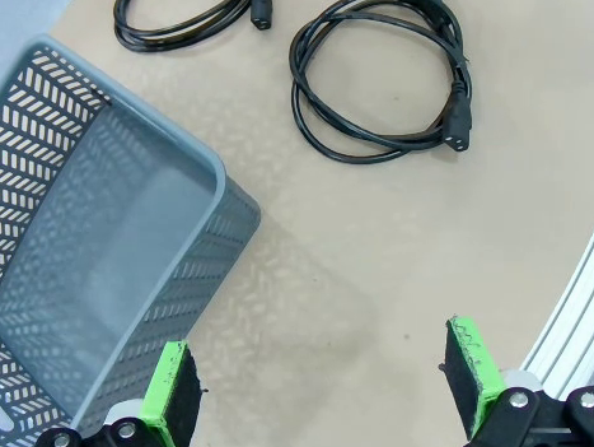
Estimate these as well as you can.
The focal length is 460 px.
What's the camera depth reading for the surface at (355, 47)? In cm, please. A rough figure will do. Say it as you would aloud.
Thirty-nine centimetres.
camera to the surface at (14, 194) distance pls
In cm, please. A rough figure will do. Say it as you would aloud.
Thirty-eight centimetres.
Using depth, how far is the surface at (14, 194) from the surface at (477, 181)? In cm, please. A rough figure will do. Say it as you would aloud.
Forty-two centimetres.
Tell me how far into the scene the surface at (4, 63) sits, measured from the camera. In cm, please. A rough figure will do. Say it as you would aloud.
One hundred fifty centimetres.
Are the camera and the surface at (501, 115) separated by more than 10 centimetres? Answer yes or no.
Yes.
camera to the surface at (425, 4) distance pls
In cm, please. A rough figure will do. Say it as you would aloud.
Thirty-six centimetres.
